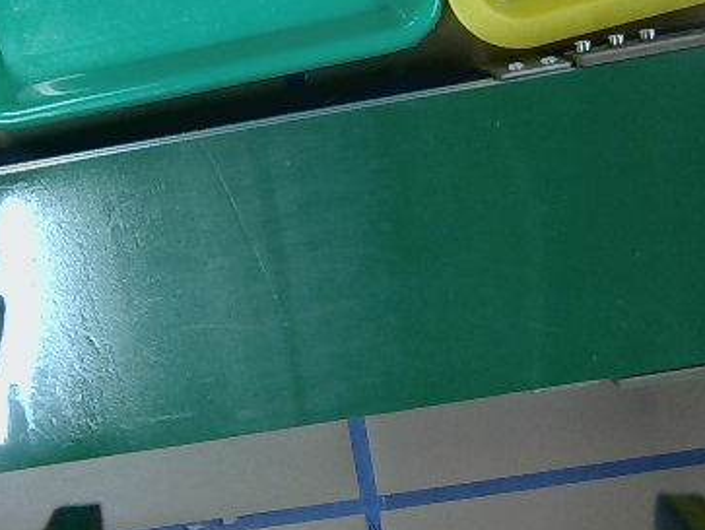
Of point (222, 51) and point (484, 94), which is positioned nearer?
point (484, 94)

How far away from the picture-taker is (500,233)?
0.422m

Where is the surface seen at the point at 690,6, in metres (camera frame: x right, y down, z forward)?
(0.172, -0.131, 0.459)

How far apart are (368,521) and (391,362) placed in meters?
0.149

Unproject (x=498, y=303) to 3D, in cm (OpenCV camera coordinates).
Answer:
(6.8, 1.8, 43.2)

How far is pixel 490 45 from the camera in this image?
462 millimetres

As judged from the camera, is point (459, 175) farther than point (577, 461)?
No

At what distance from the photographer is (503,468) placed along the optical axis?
53.7 cm

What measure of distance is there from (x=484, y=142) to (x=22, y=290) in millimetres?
228

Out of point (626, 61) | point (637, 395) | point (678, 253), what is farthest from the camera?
point (637, 395)

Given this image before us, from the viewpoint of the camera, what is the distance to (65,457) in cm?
45.4

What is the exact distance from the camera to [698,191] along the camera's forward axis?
1.373 feet

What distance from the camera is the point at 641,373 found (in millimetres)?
445

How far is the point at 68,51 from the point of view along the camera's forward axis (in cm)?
45.5

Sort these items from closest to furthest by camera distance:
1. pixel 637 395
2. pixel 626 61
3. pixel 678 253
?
pixel 626 61 → pixel 678 253 → pixel 637 395

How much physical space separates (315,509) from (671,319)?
234 mm

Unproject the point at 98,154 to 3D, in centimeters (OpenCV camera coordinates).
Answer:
(-11.7, -5.1, 40.7)

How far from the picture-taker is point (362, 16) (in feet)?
1.482

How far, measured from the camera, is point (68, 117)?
446mm

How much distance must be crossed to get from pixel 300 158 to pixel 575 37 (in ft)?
0.505

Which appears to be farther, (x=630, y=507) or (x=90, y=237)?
(x=630, y=507)

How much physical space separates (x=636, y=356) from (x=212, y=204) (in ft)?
0.699

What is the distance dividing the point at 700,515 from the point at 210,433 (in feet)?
1.100
